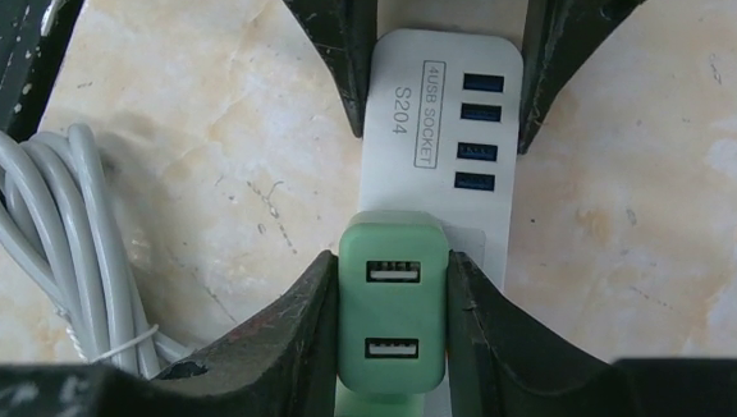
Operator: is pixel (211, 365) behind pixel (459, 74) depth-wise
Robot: No.
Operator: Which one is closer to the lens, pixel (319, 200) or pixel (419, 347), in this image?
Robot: Out of pixel (319, 200) and pixel (419, 347), closest to the camera is pixel (419, 347).
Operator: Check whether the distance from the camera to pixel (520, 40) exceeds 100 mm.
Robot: Yes.
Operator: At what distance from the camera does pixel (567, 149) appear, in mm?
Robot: Measured from the camera, pixel (567, 149) is 198 mm away.
